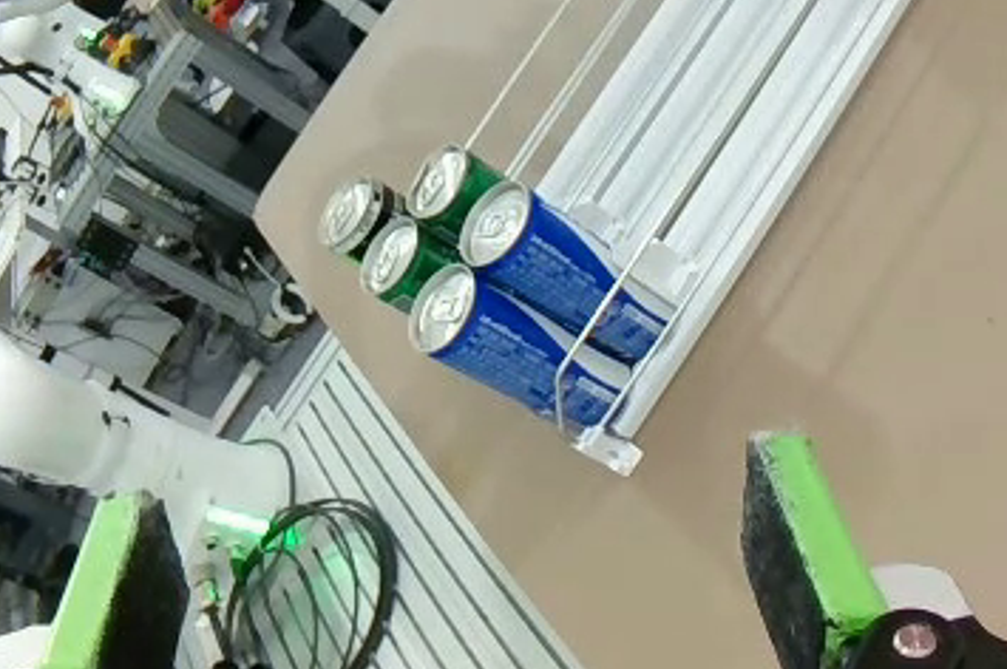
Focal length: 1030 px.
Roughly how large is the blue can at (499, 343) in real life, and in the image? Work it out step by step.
Physical size ~ 12.6 cm
Edge pixels: (419, 293), (605, 409)
Apparent size = sqrt((605 - 419)**2 + (409 - 293)**2) = 219 px
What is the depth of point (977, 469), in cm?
43.6
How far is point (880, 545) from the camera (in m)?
0.451
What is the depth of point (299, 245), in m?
1.044
